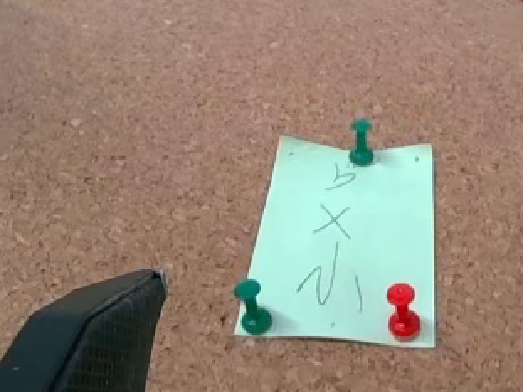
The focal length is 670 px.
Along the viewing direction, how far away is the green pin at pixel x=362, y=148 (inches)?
Maybe 8.2 in.
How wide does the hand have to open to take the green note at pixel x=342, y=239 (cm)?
4.9 cm, roughly.
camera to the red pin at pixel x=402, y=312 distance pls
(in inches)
Somewhere near 6.4 in.
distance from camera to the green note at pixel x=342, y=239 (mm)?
The depth is 186 mm.
